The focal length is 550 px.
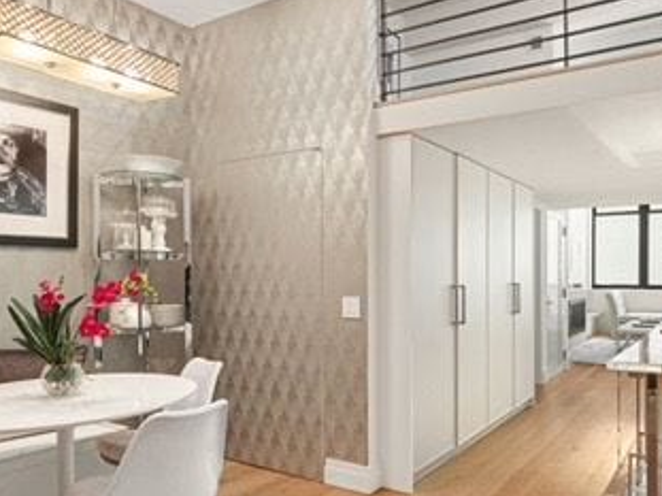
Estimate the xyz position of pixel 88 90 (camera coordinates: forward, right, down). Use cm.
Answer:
(382, -154, -101)

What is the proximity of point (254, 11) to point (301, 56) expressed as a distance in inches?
23.3

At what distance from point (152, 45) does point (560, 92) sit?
288 cm

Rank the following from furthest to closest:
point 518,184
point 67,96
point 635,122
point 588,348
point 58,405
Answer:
point 588,348
point 518,184
point 67,96
point 635,122
point 58,405

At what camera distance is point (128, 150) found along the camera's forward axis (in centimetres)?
402

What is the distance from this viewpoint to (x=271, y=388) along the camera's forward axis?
3829 mm

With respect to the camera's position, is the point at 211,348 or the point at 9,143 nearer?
the point at 9,143

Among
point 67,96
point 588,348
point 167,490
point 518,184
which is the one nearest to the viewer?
point 167,490

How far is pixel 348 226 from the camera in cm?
349

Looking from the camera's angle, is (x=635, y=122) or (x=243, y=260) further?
(x=243, y=260)

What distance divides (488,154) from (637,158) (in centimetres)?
122

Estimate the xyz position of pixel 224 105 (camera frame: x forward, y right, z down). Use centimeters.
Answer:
(417, -74, -103)

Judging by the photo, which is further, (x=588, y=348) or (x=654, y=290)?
(x=654, y=290)

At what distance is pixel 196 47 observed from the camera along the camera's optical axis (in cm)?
439

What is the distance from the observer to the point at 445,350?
383 cm

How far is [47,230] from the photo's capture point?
3560mm

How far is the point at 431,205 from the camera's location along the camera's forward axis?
3668 mm

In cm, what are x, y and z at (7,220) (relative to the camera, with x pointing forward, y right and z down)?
(338, -183, -15)

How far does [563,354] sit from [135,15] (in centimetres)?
634

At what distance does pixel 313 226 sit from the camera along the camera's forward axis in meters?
3.65

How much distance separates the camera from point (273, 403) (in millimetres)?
3814

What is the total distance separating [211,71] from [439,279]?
2.30 metres

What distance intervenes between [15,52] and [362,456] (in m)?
2.77
